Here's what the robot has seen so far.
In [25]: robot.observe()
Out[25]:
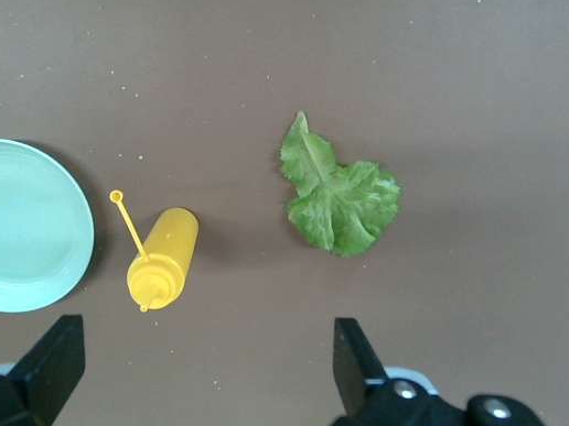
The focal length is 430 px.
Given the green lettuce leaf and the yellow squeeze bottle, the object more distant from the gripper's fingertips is the green lettuce leaf.
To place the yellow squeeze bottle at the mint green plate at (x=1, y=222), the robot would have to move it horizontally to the left in the image.
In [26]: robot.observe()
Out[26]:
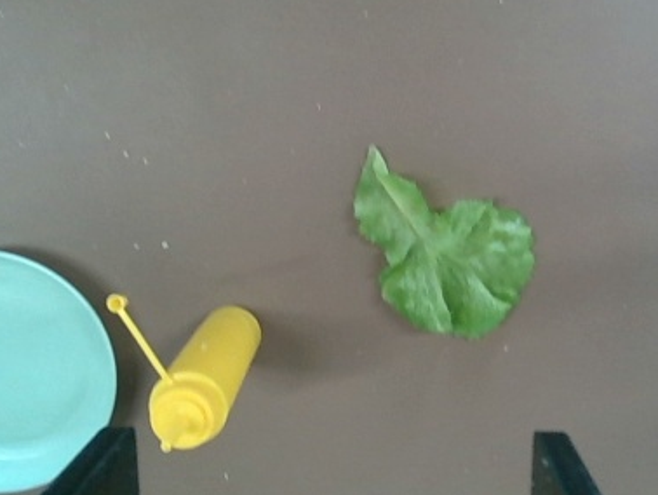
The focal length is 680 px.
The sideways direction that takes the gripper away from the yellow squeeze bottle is right.
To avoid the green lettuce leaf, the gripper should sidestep left.
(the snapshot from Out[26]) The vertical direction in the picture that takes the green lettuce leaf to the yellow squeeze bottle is down.
